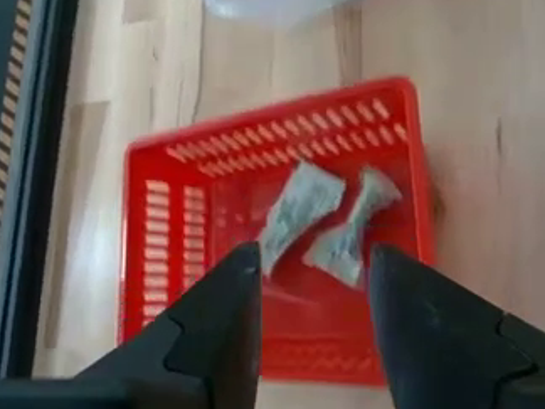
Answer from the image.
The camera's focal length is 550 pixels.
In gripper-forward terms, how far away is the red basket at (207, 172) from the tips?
18.2 cm.

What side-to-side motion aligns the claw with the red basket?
Left by 4.3 cm.

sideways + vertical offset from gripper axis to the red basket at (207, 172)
Left by 4.3 cm / down by 4.5 cm.

